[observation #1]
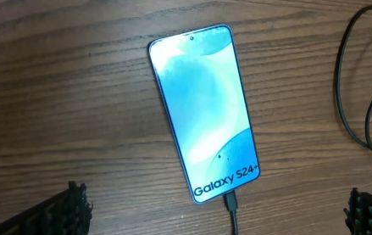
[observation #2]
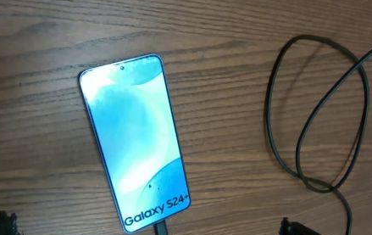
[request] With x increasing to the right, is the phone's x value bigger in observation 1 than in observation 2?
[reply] yes
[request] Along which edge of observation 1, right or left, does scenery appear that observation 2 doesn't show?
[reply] left
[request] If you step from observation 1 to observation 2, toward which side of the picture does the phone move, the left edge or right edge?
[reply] left edge
